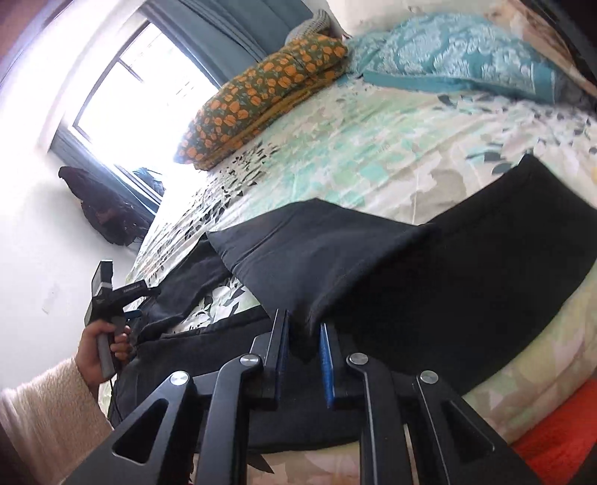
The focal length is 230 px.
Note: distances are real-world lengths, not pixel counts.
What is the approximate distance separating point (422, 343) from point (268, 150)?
71.9 cm

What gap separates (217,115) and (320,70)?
0.491 meters

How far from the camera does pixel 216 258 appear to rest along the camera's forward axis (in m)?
0.425

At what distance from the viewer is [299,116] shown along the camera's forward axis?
736 mm

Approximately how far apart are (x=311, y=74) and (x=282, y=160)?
22.49 inches

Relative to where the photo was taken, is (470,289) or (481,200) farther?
(481,200)

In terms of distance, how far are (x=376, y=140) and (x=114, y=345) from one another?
0.576 meters

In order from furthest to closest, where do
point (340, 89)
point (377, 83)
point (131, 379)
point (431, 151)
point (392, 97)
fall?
point (340, 89), point (377, 83), point (392, 97), point (131, 379), point (431, 151)

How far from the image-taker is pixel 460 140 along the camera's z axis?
8.96 inches

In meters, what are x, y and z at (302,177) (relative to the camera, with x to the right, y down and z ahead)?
(0.000, -0.155, 0.433)

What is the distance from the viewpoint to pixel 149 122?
6.663ft

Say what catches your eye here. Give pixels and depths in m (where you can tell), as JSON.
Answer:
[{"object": "teal pillow", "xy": [455, 63]}, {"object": "window", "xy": [142, 97]}, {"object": "orange-flowered folded quilt", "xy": [261, 93], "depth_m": 0.783}, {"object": "pants", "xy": [466, 284], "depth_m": 0.141}]

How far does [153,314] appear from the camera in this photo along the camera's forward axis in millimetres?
443

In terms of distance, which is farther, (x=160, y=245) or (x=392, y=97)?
(x=160, y=245)

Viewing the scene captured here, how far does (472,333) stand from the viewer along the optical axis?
121 millimetres

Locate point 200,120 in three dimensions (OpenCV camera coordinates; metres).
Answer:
(-0.455, -0.612, 0.830)

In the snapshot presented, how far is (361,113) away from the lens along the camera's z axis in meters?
0.465

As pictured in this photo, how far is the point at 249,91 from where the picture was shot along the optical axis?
772 millimetres
